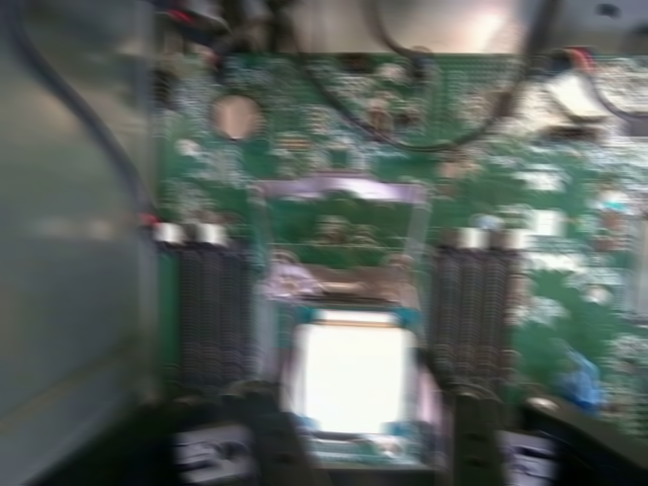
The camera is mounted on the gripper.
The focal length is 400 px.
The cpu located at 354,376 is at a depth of 14.0 cm.
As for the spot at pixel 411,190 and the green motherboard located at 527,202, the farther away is the green motherboard located at 527,202.
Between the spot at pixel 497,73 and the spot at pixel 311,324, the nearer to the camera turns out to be the spot at pixel 311,324.
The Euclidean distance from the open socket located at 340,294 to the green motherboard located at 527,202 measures 9.7 cm.
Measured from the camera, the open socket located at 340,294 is 19.1 cm away.
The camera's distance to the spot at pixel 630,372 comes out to 19.0 cm.
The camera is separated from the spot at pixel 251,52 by 19.9 cm.
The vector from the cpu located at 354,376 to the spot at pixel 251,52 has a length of 16.2 cm.
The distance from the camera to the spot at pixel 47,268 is 13.1 cm.
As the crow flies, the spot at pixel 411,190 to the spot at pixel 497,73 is 8.6 cm.
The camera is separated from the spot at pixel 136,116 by 18.1 cm.
